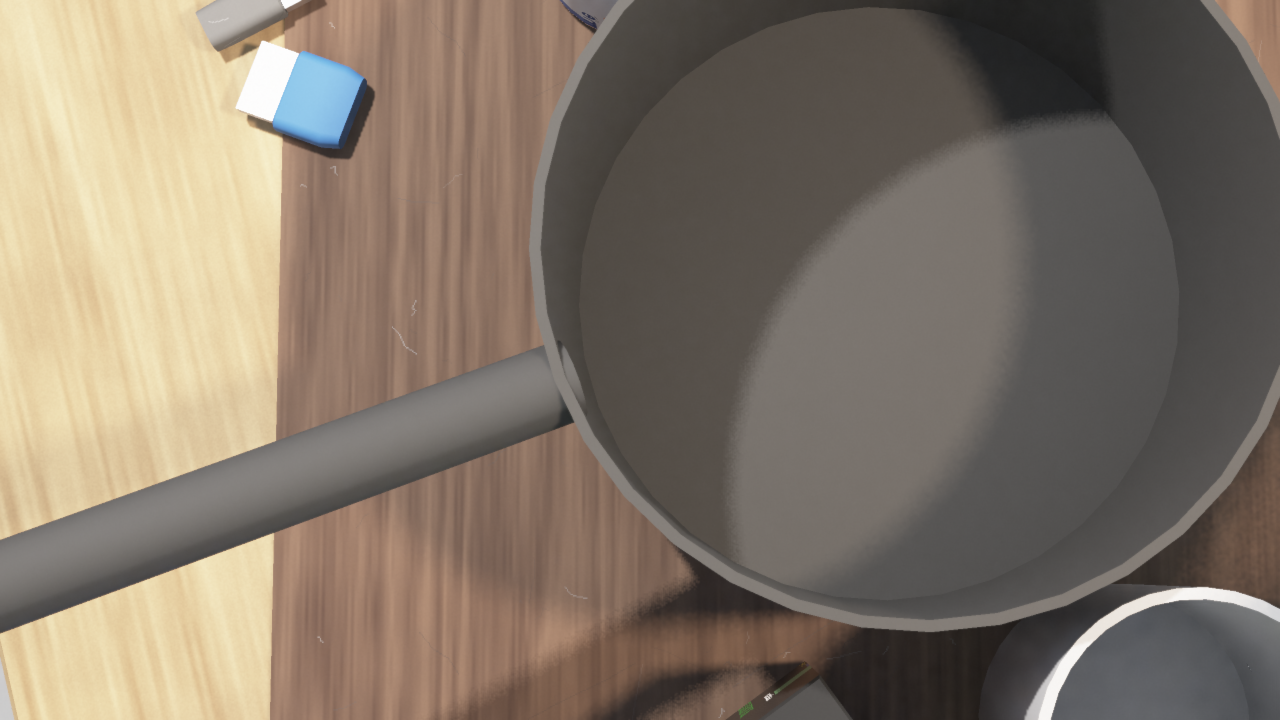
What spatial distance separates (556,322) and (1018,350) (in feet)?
0.535

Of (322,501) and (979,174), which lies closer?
(322,501)

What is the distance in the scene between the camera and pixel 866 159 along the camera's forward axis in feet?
2.007

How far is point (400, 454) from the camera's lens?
488mm

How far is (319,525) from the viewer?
609 mm

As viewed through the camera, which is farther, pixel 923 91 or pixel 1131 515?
pixel 923 91

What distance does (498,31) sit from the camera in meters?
0.624

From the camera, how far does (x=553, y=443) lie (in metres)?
0.609

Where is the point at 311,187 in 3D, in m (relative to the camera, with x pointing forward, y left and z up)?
(0.621, 0.105, 0.055)

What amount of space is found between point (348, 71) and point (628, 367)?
0.130m

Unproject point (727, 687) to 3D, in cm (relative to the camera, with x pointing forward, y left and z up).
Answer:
(60.0, -2.7, -10.2)

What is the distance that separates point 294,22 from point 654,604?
0.724 ft

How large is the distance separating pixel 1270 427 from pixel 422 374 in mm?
266

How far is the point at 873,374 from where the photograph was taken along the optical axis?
0.605 m

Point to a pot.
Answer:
(843, 311)

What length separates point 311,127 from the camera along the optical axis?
612mm

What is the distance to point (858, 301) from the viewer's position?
60.7 cm

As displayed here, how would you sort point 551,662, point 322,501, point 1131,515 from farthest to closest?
point 551,662, point 1131,515, point 322,501
